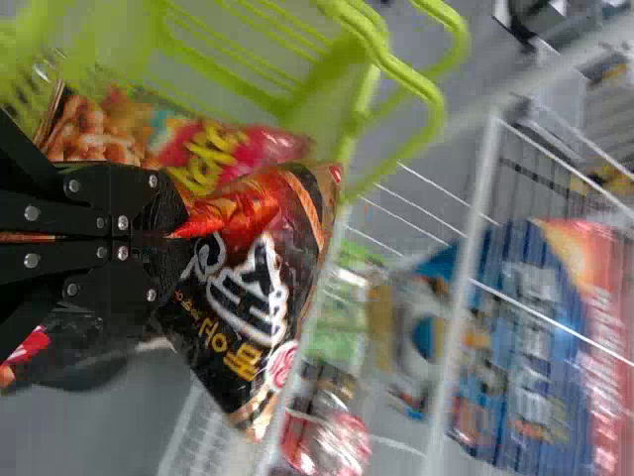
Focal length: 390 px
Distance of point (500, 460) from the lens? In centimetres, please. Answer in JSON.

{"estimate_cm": 38.5}

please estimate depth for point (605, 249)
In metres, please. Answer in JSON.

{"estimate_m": 0.426}

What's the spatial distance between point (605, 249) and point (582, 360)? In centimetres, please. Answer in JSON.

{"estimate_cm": 12.6}

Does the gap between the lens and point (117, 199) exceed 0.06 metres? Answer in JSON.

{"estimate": true}

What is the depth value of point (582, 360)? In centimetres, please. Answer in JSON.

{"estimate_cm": 39.5}

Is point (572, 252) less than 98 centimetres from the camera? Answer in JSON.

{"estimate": true}

